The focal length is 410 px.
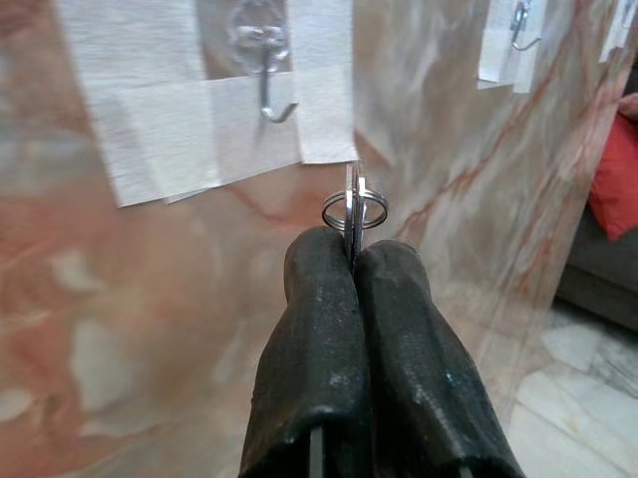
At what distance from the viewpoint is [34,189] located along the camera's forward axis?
105 mm

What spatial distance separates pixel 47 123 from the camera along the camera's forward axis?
0.334 feet

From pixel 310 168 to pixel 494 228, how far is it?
0.258 metres

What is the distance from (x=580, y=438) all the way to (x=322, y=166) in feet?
3.796

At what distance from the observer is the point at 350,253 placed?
0.095 m

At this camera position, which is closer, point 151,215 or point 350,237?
point 350,237

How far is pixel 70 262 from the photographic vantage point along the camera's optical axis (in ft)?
0.384

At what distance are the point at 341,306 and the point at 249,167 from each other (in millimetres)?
94

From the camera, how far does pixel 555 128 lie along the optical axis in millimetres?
400

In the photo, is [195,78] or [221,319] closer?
[195,78]

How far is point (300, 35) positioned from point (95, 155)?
81 mm

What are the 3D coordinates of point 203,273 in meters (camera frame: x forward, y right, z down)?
(0.151, -0.044, 0.013)

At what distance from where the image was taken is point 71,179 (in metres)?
0.110

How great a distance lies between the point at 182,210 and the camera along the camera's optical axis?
0.136m

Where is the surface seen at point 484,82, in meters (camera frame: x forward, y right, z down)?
(0.256, 0.105, -0.100)

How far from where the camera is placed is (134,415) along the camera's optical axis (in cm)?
15.2

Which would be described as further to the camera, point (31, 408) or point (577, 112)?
point (577, 112)
